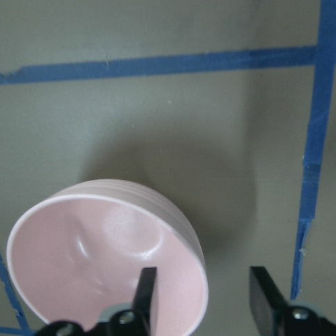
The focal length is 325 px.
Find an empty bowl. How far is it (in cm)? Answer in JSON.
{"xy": [87, 259], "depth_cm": 24.3}
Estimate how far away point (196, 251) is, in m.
0.172
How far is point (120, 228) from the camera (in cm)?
23.3
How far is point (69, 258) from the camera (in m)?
0.231
